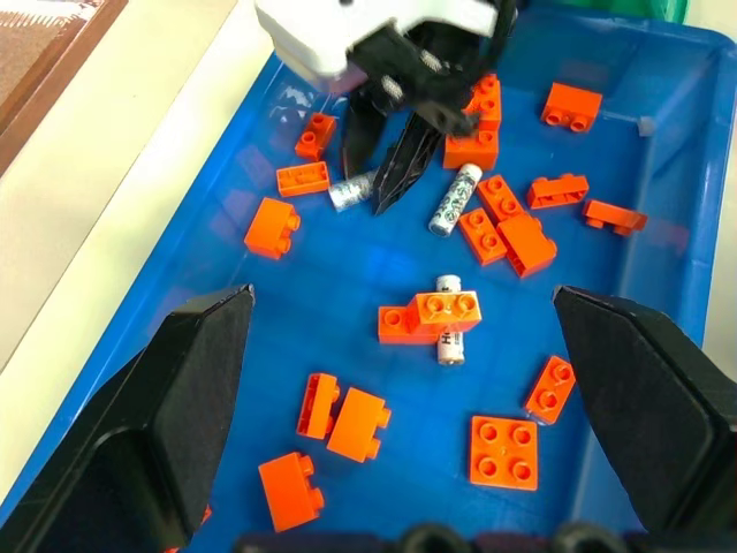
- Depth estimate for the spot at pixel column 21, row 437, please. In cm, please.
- 23.9 centimetres.
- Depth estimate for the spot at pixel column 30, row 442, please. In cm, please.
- 23.8 centimetres.
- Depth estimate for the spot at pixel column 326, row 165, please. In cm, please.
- 28.7 centimetres.
